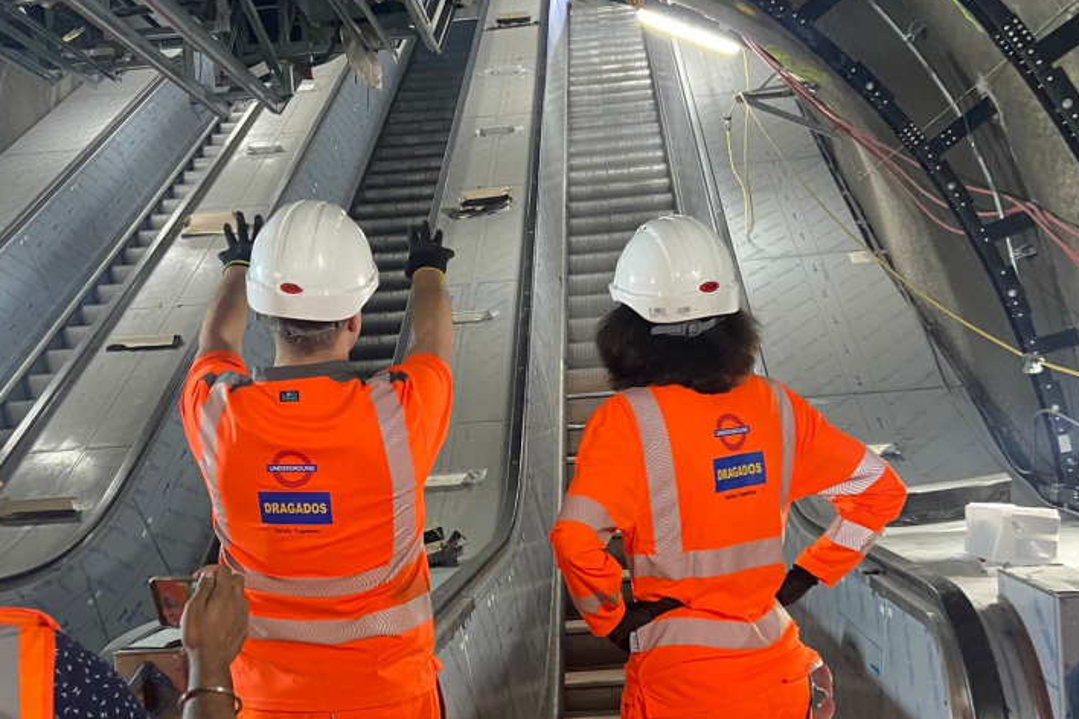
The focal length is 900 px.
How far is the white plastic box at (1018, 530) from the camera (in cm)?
283.4
